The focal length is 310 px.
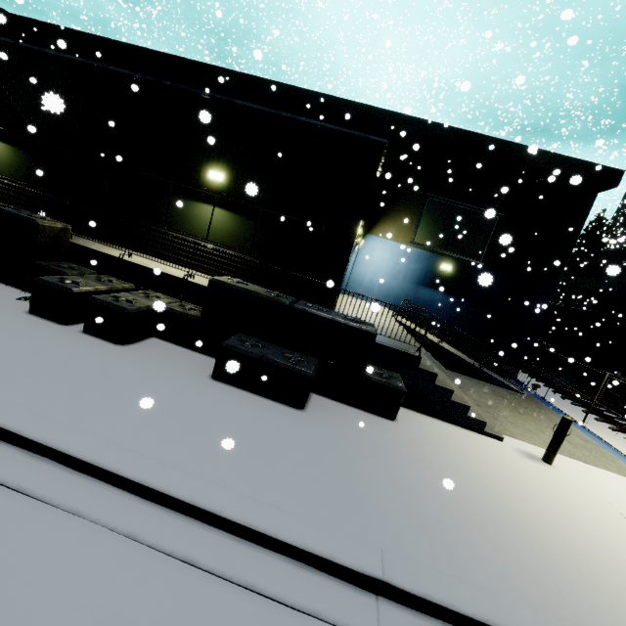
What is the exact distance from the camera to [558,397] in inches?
599

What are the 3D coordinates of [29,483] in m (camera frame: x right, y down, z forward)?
(-3.00, 1.81, 3.31)

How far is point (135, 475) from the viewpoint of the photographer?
3545mm

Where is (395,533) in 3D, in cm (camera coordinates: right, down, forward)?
(102, 273, 388)

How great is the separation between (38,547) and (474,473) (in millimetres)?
6315

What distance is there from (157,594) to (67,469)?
5.92ft

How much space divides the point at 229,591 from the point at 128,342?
5.29 meters

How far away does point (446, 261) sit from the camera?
656 inches

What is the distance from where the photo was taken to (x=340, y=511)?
3.96 metres

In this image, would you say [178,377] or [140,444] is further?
[178,377]

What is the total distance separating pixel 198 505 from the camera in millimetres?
3443

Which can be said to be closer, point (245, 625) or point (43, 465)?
point (245, 625)

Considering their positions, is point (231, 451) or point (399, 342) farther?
point (399, 342)

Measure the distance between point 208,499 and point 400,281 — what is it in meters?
15.4

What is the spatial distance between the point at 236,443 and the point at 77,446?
1918mm

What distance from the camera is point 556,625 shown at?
330 centimetres

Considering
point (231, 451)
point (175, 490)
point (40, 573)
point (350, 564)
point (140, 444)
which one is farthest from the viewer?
point (231, 451)

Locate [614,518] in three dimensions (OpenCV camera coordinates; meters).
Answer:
(5.57, 3.80, 5.78)

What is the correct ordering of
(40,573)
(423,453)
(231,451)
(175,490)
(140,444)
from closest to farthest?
(40,573)
(175,490)
(140,444)
(231,451)
(423,453)

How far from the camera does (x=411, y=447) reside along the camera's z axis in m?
6.09

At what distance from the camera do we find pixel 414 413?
7758mm

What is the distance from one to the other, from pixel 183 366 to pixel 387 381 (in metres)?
4.38

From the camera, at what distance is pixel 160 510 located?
3453 millimetres
